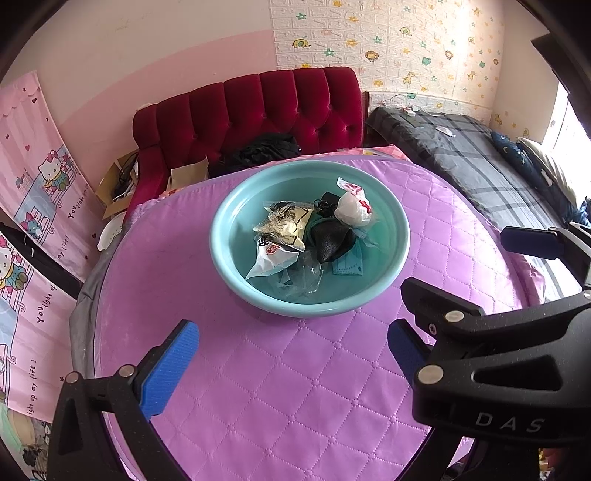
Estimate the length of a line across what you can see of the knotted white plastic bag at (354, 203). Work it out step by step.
Real span ≈ 6.3 cm
Edge pixels: (353, 228), (356, 184)
Span in the image = √((356 − 353)² + (228 − 184)²) = 44 px
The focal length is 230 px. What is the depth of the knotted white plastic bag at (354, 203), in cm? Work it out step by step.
Depth = focal length × real span ÷ span in the image = 230 × 6.3 ÷ 44 = 32.9 cm
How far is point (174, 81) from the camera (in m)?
0.828
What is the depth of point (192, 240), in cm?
40.9
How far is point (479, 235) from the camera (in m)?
0.346
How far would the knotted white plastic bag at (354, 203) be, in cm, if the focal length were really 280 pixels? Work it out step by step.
Depth = focal length × real span ÷ span in the image = 280 × 6.3 ÷ 44 = 40.1 cm
